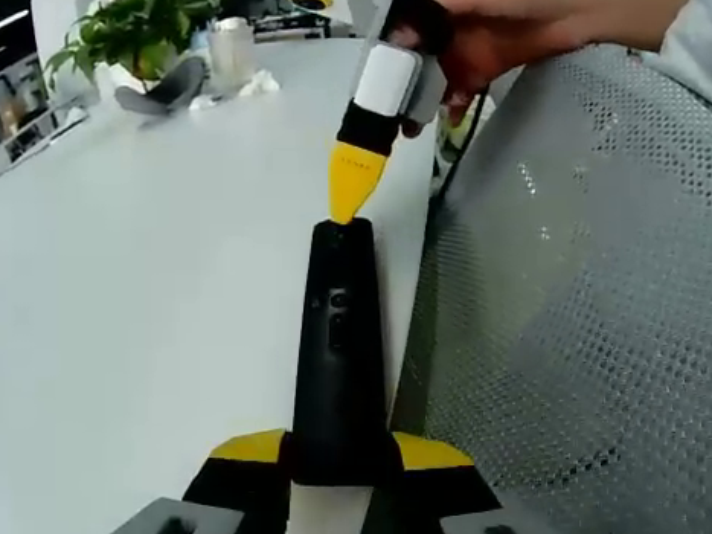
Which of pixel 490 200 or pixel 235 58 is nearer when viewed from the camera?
pixel 490 200

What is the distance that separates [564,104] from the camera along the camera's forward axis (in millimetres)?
127

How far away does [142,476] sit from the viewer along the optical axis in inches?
4.00

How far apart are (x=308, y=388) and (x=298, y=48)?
1.11 metres

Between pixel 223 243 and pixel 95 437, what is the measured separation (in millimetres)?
153

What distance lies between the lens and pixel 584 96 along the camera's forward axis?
0.373ft

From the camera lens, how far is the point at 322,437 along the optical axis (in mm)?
102

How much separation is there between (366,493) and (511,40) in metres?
0.22

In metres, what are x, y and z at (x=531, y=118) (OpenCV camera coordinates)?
(0.103, -0.086, 0.153)

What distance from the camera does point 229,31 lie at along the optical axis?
39.8 centimetres

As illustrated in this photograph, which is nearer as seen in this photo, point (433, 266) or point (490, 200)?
point (490, 200)

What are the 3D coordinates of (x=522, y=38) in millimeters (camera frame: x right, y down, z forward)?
(88, -118, 120)

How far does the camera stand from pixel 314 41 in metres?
1.00

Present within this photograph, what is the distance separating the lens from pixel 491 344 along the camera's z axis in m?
0.14

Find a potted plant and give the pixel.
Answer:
[137, 17]

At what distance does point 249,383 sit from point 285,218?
4.91 inches

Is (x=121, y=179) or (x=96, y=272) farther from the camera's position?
(x=121, y=179)

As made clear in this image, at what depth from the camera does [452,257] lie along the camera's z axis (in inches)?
7.77

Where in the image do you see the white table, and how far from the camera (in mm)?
(115, 276), 188 mm
